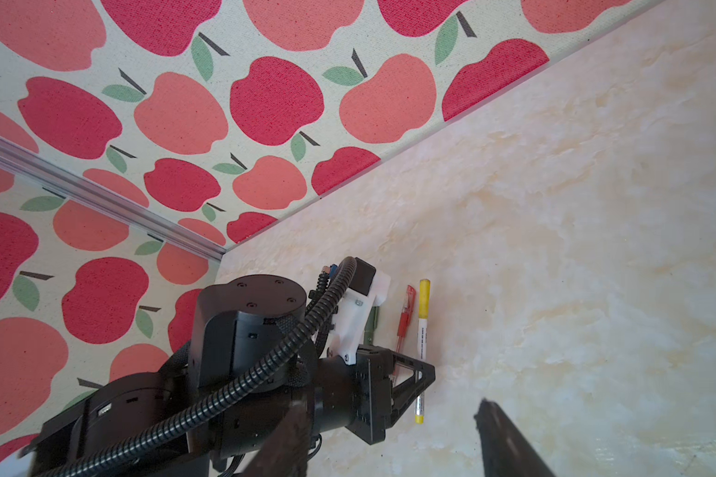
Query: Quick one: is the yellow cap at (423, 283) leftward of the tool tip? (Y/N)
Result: N
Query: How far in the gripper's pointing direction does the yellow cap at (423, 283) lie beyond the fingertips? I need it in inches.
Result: 10.2
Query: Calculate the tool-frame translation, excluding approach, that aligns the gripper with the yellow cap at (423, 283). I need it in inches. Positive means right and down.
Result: [1.6, 5.0]
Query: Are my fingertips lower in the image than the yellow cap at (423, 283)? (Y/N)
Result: Y
